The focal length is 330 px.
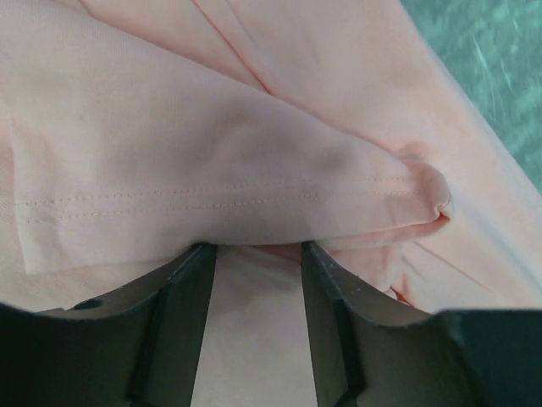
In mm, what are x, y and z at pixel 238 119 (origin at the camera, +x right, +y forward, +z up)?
(-13, 136, 35)

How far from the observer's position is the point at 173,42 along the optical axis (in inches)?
5.24

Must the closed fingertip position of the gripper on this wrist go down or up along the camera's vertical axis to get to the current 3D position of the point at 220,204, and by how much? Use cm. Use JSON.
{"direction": "up", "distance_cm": 1.8}

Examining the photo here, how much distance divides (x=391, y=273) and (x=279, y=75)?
0.360ft

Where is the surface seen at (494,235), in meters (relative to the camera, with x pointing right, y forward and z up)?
(0.126, 0.184, -0.017)

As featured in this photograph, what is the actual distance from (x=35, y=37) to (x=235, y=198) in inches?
3.63

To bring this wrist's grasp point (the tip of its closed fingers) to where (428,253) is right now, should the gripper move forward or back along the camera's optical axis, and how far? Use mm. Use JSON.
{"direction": "forward", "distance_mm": 27}

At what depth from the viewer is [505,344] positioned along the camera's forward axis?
1.23 inches

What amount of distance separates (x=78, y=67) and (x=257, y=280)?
0.113 meters

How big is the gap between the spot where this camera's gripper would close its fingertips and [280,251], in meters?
0.013

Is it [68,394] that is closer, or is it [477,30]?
[68,394]

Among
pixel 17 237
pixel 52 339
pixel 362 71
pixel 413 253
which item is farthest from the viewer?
pixel 413 253

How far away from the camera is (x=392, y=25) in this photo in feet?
0.494

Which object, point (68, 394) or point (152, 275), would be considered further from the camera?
point (152, 275)

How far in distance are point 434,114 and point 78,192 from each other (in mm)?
165

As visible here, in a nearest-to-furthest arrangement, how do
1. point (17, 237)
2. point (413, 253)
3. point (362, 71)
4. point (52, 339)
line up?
1. point (52, 339)
2. point (17, 237)
3. point (362, 71)
4. point (413, 253)

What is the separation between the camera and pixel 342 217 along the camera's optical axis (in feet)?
0.492

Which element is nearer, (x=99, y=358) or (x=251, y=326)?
(x=99, y=358)

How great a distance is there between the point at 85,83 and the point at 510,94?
0.673 feet

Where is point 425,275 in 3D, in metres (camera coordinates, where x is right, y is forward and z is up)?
(0.084, 0.178, -0.038)

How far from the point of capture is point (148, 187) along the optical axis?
13.2 centimetres

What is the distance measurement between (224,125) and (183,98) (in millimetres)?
19

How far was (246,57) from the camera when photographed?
14.0 cm

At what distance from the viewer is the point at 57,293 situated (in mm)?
137

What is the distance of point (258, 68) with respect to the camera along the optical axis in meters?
0.142

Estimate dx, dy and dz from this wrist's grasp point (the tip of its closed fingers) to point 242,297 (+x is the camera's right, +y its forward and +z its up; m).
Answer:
(-0.007, 0.008, -0.026)

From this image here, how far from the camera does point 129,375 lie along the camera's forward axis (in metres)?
0.066
